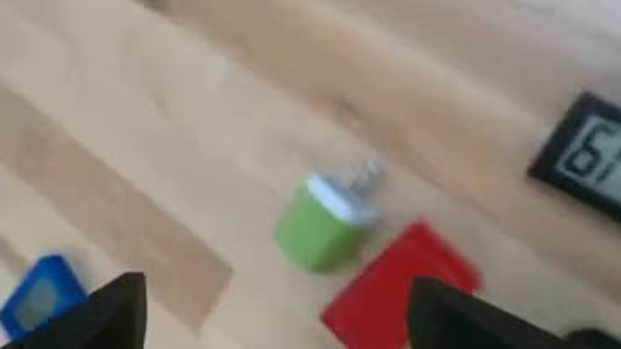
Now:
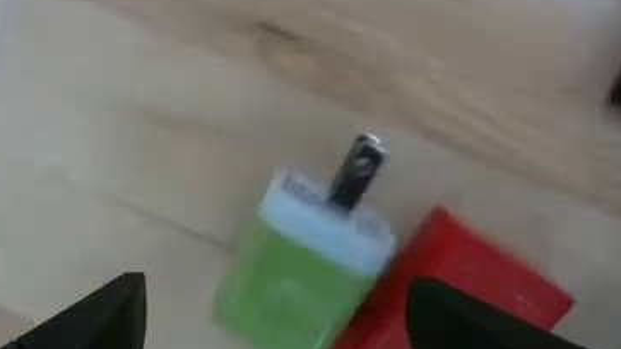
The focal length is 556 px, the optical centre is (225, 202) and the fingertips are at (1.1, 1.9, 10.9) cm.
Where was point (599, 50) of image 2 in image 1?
[522, 145]
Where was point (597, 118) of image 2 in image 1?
[519, 183]
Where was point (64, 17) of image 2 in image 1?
[250, 85]
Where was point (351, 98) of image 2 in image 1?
[379, 145]
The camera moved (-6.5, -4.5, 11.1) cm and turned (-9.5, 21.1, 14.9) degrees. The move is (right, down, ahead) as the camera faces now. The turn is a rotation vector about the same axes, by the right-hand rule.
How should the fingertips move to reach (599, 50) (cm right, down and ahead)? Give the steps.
In image 1: (522, 145)
Lens distortion: small
With the camera's turn undone = (522, 145) rotated by (9.5, -21.1, -14.9) degrees = (268, 16)
Shift in x = 268 - 599 = -331 px
Pixels from centre = 268 - 225 = 43 px
Depth = (focal length × move right - pixels from centre × move ahead) / shift = (556 × (-6.5) - 43 × 11.1) / (-331) = (-3614 - 477.3) / (-331) = -4091.3 / (-331) = 12.4 cm
Right of the camera ≈ 8.5 cm
Down from the camera ≈ -3.4 cm
From the fingertips = (right, down, depth) - fingertips = (8.5, -3.4, 12.4) - (1.1, 1.9, 10.9) = (7.4, -5.3, 1.5) cm
Between the fingers? no
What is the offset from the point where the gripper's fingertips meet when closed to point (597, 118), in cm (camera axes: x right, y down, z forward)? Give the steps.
In image 1: (519, 183)
Lens distortion: small
With the camera's turn undone = (519, 183) rotated by (9.5, -21.1, -14.9) degrees = (273, 52)
Shift in x = 273 - 597 = -324 px
Pixels from centre = 273 - 225 = 48 px
Depth = (focal length × move right - pixels from centre × move ahead) / shift = (556 × (-6.5) - 48 × 11.1) / (-324) = (-3614 - 532.8) / (-324) = -4146.8 / (-324) = 12.8 cm
Right of the camera = (x - centre x) × depth / focal length = (597 - 225) × 12.8 / 556 = 8.6 cm
Down from the camera = (y - centre y) × depth / focal length = (118 - 202) × 12.8 / 556 = -1.9 cm
From the fingertips = (right, down, depth) - fingertips = (8.6, -1.9, 12.8) - (1.1, 1.9, 10.9) = (7.5, -3.8, 1.9) cm
Between the fingers? no
